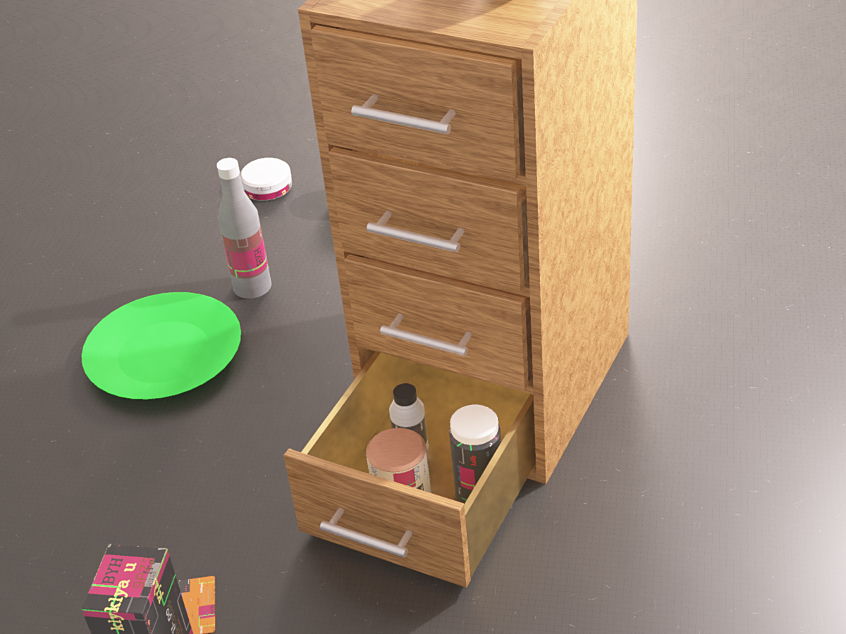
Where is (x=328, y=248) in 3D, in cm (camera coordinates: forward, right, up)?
(221.5, -15.2, 11.0)

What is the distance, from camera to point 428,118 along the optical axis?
1480mm

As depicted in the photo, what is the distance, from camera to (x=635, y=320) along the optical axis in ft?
6.645

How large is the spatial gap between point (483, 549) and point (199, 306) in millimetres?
658

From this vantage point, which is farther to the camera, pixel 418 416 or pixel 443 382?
pixel 443 382

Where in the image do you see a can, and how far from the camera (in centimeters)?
(266,179), 231.4 centimeters

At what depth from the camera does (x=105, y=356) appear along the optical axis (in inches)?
80.33

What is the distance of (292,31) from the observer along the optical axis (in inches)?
108.85

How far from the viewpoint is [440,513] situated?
158.8 centimetres

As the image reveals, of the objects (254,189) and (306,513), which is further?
(254,189)

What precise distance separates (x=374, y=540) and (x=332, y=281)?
0.617 metres

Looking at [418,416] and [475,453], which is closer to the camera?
[475,453]

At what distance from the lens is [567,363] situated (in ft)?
5.760

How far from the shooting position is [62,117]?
2.582 m

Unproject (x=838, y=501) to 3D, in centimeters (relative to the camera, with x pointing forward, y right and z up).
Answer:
(173.5, 52.3, -23.3)

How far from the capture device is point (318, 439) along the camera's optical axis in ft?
5.617

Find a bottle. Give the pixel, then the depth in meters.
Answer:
(242,235), 2.055 meters

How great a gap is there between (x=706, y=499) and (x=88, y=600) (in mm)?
773

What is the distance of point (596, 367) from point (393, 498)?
0.414 m
